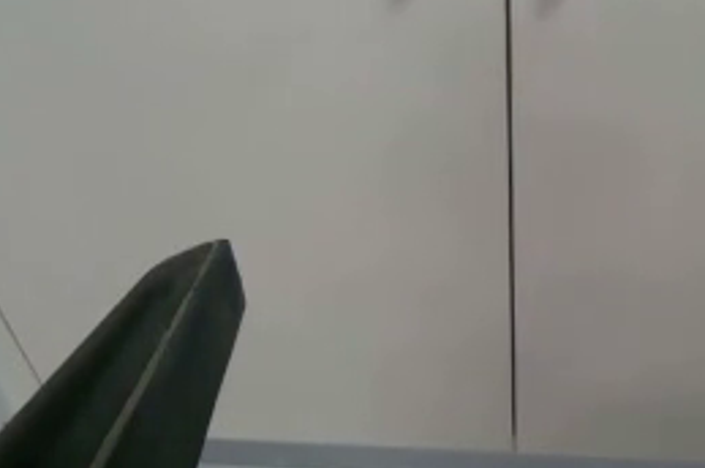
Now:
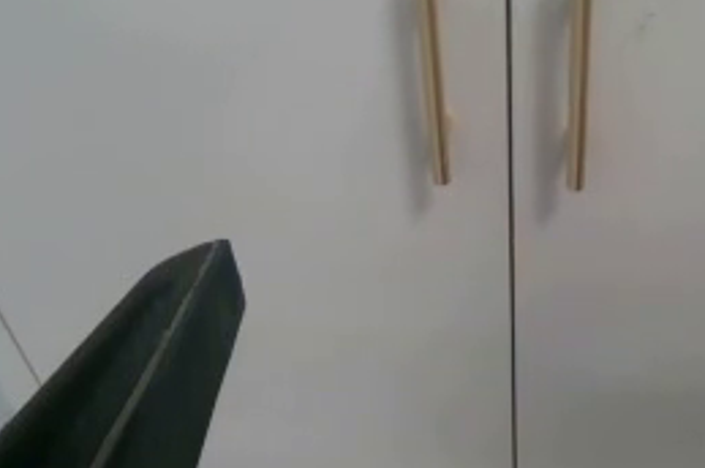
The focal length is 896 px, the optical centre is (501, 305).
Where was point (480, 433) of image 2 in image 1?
[473, 310]
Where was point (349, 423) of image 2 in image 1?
[323, 298]
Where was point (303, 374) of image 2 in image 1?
[268, 233]
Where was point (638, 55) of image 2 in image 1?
out of view
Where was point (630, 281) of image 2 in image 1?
[648, 98]
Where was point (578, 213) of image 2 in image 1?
out of view
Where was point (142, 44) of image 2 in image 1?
out of view
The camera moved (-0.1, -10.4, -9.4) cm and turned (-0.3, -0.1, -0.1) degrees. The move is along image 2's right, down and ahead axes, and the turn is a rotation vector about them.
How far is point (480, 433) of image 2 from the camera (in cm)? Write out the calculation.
In image 1: (473, 310)
Lens distortion: small
Without the rotation = (473, 310) rotated by (0.3, 0.1, 0.1) degrees = (475, 305)
Disparity in y = 305 - 433 = -128 px
Pixels from centre = 305 - 305 = 0 px
Depth = (focal length * move down - pixels from centre * move ahead) / disparity = (896 * (-10.4) - 0 * (-9.4)) / (-128) = (-9318.4 - 0) / (-128) = -9318.4 / (-128) = 72.8 cm
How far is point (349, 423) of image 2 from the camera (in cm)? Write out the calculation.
In image 1: (323, 298)
Lens distortion: small
Without the rotation = (323, 298) rotated by (0.3, 0.1, 0.1) degrees = (325, 293)
Disparity in y = 293 - 423 = -130 px
Pixels from centre = 293 - 305 = -12 px
Depth = (focal length * move down - pixels from centre * move ahead) / disparity = (896 * (-10.4) - (-12) * (-9.4)) / (-130) = (-9318.4 - 112.8) / (-130) = -9431.2 / (-130) = 72.5 cm
